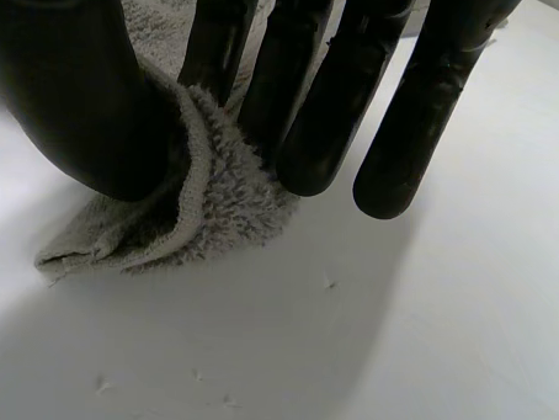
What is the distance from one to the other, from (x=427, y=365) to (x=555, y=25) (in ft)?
1.535

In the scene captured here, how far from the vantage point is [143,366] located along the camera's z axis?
9.8cm

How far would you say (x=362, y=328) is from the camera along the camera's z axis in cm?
12.6

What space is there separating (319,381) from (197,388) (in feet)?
0.093

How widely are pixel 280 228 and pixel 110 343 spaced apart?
0.057 metres

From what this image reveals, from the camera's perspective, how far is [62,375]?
91 millimetres

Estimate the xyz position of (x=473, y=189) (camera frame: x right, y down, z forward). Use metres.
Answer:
(0.075, -0.008, 0.195)

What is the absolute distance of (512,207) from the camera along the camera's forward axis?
19.5 centimetres

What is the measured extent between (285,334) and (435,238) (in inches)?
2.82

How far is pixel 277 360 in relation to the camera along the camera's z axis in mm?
110

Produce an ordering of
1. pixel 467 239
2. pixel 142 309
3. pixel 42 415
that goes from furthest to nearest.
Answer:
pixel 467 239 > pixel 142 309 > pixel 42 415

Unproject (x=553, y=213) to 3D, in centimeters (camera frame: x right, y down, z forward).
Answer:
(10.9, 0.1, 20.2)

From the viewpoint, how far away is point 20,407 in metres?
0.085

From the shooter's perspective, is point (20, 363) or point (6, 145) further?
point (6, 145)

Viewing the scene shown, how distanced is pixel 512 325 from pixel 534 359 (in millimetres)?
11

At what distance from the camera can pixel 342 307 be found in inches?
5.04

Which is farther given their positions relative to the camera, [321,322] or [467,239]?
[467,239]

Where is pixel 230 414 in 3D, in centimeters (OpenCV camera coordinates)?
(-1.0, 4.1, 9.7)

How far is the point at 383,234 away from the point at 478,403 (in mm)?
54

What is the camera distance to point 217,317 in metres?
0.112

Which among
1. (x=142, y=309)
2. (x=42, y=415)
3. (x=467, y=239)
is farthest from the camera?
(x=467, y=239)

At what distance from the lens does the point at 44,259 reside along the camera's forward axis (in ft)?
0.343
